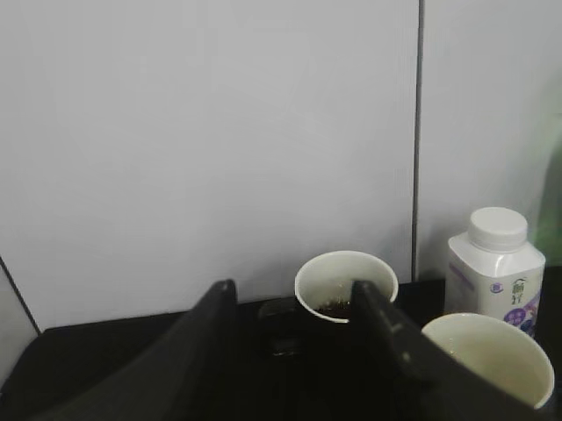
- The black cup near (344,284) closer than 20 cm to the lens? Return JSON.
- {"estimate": false}
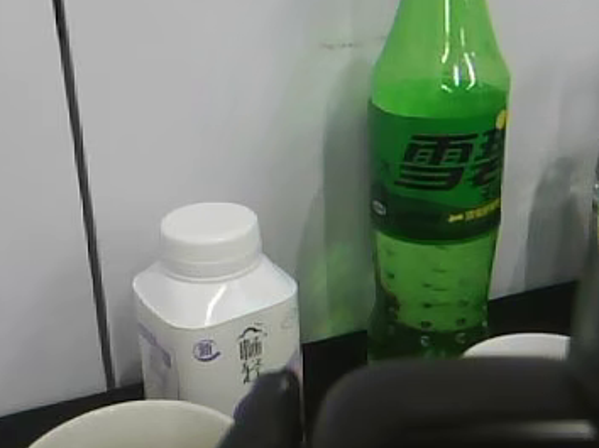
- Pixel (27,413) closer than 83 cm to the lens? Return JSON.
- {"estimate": true}
